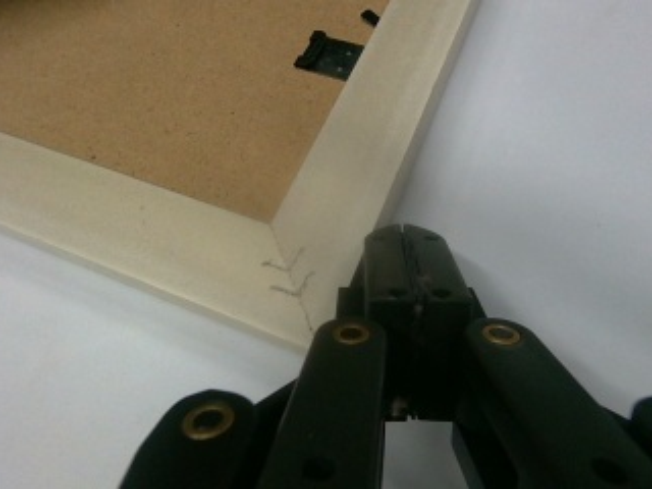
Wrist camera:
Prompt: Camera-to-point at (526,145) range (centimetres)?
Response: 14.5 cm

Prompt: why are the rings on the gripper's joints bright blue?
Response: they're not blue, they're brass-coloured.

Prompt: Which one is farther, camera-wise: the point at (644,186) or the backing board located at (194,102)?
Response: The backing board located at (194,102)

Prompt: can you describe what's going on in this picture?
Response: a black gripper with its jaws closed is next to the corner of a pale frame with a brown panel set inside it. the frame is lying on a plain white surface, and there are some pencil-like marks across its corner joint. a couple of small black pieces are near the inner edge at the top.

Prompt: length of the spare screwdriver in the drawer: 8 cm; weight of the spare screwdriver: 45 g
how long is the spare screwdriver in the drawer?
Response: 8 cm

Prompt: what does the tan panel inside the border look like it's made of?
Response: it looks like it's made of pressed fiberboard, something like mdf or hardboard.

